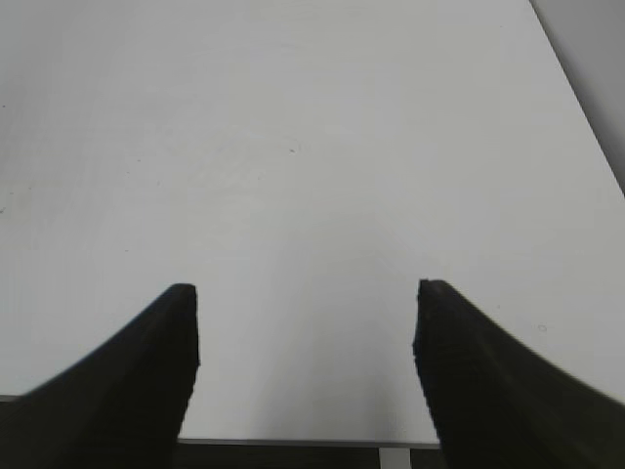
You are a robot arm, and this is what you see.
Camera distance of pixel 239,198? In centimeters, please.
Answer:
Looks like 43.7 centimeters.
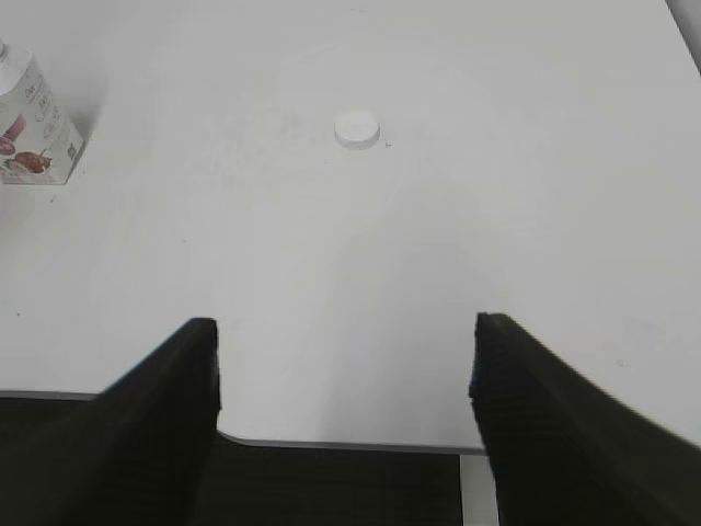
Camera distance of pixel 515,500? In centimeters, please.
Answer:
Looks like 9.9 centimeters.
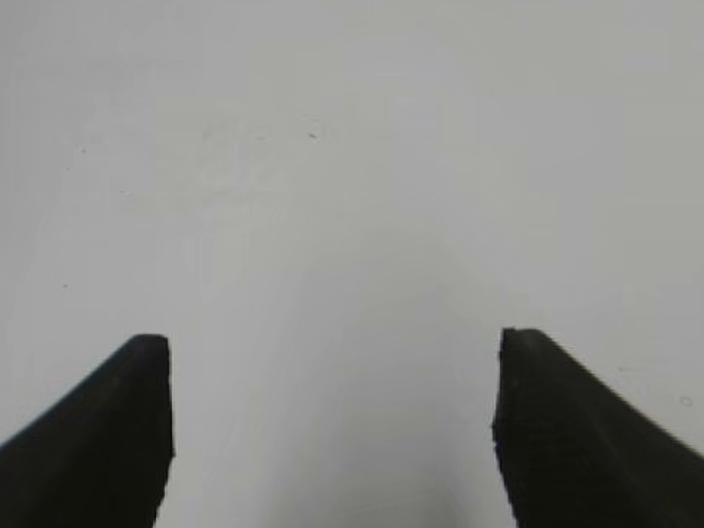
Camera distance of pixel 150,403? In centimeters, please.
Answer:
Looks like 10.6 centimeters.
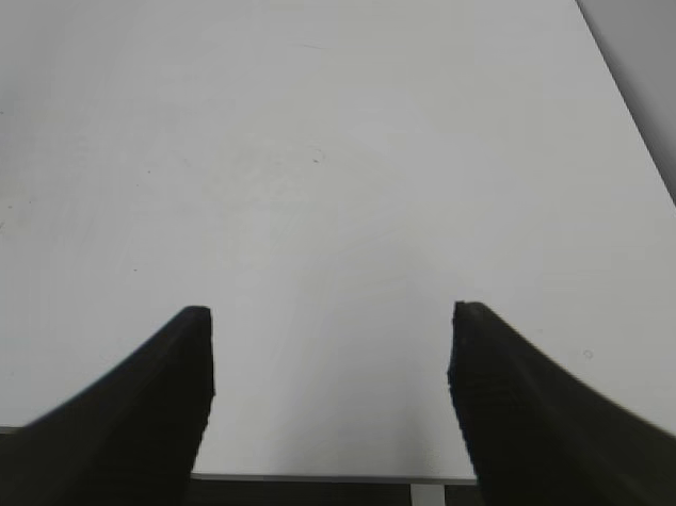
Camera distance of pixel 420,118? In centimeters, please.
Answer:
Looks like 51.1 centimeters.
